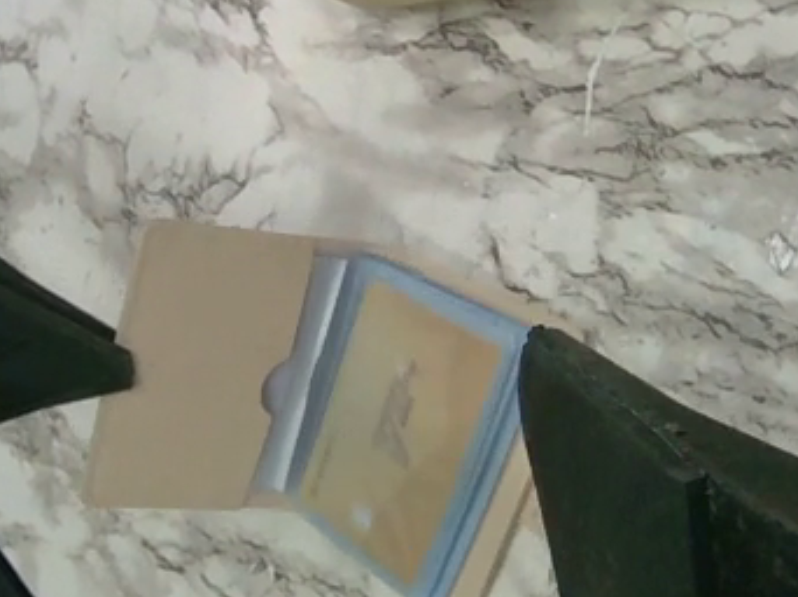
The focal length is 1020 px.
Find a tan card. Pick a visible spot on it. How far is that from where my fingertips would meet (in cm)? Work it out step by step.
Where the fingertips would meet: at (248, 349), depth ≈ 14.9 cm
Tan card: at (418, 367), depth ≈ 33.6 cm
Ahead = object depth − fingertip depth = 33.6 − 14.9 = 18.7 cm
Right of the fingertips ≈ 5.0 cm
Down from the fingertips ≈ 3.0 cm
Distance = √(ahead² + right² + down²) = √(18.7² + 5.0² + 3.0²) = 19.6 cm
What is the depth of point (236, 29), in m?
0.458
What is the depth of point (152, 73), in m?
0.496
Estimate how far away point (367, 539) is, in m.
0.342
